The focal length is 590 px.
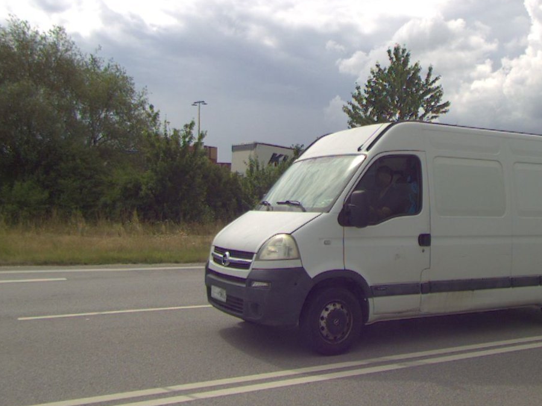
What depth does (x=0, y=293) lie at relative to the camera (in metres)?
8.71

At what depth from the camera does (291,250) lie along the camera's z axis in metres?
6.87

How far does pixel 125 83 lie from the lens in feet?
105

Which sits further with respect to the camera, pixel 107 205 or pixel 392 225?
pixel 107 205

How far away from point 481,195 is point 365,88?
2358cm

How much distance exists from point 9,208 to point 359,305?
2238 cm

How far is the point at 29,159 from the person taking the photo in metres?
27.2

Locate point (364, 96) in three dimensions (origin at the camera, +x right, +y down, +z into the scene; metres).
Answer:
(4.67, -5.08, 29.38)

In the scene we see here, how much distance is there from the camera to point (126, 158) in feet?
105

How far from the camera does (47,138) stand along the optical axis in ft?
90.0

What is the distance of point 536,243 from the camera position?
23.8 feet

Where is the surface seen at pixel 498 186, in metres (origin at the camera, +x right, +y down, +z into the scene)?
(2.72, -0.19, 7.02)

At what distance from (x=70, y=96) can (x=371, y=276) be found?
2883 centimetres

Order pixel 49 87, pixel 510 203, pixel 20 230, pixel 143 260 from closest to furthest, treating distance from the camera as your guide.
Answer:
pixel 510 203
pixel 143 260
pixel 20 230
pixel 49 87

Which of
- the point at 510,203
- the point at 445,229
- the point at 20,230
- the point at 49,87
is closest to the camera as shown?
the point at 445,229

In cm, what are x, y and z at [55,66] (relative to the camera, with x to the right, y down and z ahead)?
(-1146, -698, 3197)

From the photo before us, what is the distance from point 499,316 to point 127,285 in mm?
5638

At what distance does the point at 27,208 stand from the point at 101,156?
5.45m

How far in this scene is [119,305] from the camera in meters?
8.00

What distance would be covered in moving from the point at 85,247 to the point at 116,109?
757 inches

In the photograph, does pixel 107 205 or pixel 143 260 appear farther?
pixel 107 205

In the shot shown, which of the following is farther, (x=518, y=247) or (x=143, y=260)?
(x=143, y=260)

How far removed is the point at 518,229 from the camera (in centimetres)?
710
